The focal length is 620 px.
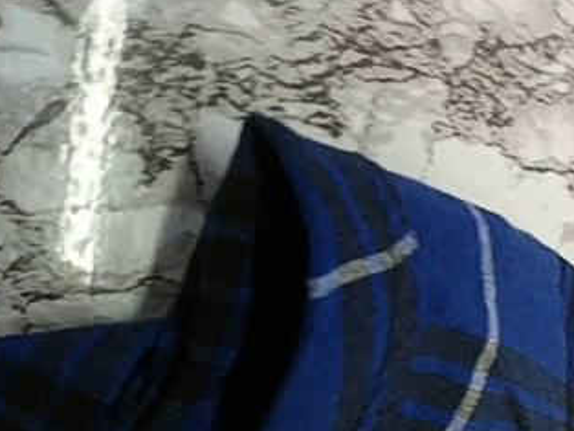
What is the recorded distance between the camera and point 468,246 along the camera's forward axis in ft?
0.369

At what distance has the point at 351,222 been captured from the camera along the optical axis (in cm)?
9.6

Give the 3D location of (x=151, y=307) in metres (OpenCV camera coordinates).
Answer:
(-0.026, 0.018, 0.117)

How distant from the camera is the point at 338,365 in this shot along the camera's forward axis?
94 millimetres

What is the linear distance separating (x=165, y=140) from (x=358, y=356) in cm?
5.4

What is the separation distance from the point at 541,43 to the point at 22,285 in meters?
0.148

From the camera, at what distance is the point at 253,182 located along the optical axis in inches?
3.96

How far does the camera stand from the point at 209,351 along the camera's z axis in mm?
99

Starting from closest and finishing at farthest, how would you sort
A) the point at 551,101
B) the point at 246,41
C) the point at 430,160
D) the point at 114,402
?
the point at 114,402
the point at 246,41
the point at 430,160
the point at 551,101

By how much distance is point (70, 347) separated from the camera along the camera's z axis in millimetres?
95

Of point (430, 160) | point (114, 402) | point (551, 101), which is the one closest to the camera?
point (114, 402)

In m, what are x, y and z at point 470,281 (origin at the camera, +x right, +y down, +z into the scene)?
(0.034, 0.012, 0.110)

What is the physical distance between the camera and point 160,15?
114 millimetres

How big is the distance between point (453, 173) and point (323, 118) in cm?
3.9

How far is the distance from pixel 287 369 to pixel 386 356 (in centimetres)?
1.6

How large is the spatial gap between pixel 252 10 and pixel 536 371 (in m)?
0.095

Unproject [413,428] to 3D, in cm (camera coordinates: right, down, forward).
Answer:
(2.4, 3.8, 10.7)

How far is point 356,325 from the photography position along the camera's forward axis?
0.094 metres

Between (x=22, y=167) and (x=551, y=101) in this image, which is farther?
(x=551, y=101)

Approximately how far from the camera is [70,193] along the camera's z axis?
0.109 meters

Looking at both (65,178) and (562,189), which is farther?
(562,189)

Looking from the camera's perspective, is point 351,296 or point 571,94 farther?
point 571,94

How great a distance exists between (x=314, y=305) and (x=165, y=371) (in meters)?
0.029
